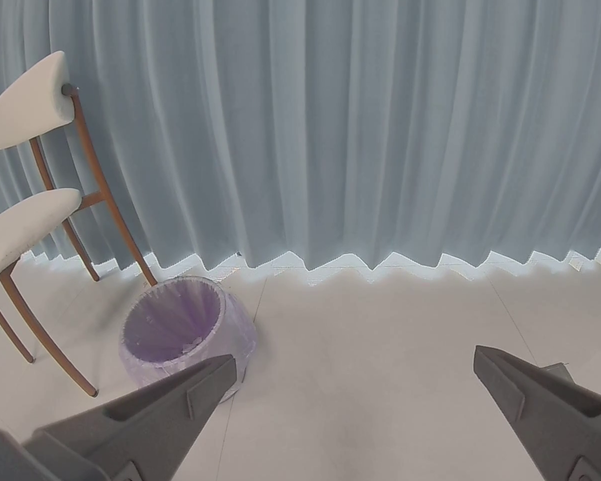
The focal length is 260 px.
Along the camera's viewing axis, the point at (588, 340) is 44.1 centimetres out.
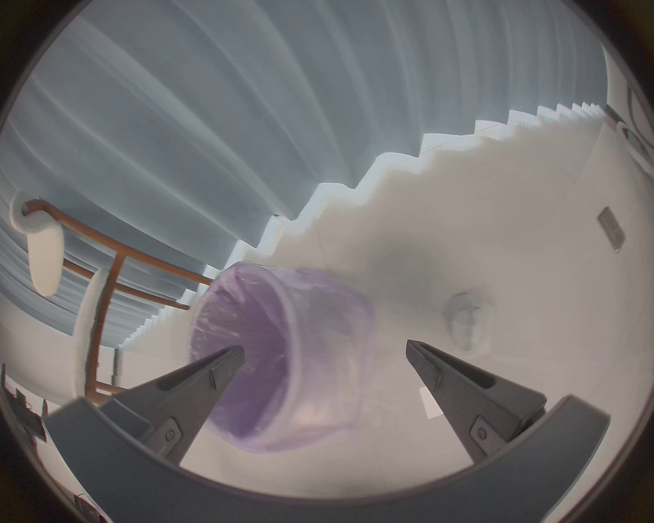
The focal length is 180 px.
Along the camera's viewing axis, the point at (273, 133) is 35.5 centimetres out.
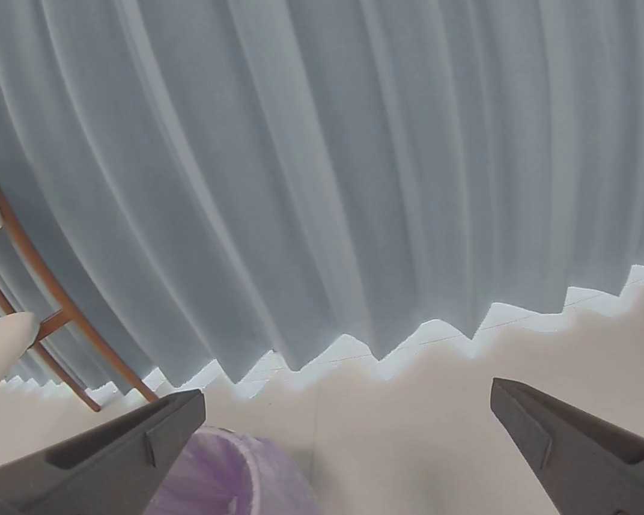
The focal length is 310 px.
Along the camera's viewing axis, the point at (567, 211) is 45.4 centimetres out.
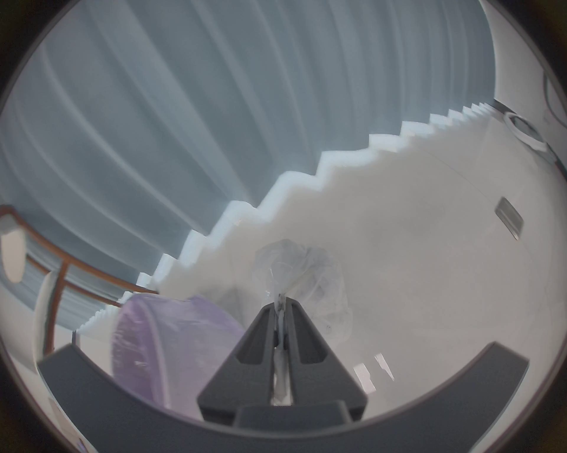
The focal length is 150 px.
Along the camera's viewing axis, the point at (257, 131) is 36.5 centimetres out.
